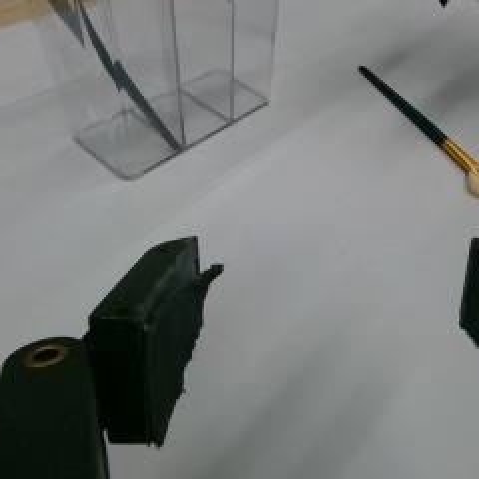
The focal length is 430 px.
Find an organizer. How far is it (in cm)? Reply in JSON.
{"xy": [162, 62], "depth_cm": 22.1}
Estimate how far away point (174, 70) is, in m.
0.23
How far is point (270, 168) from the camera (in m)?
0.27
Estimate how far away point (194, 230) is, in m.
0.24
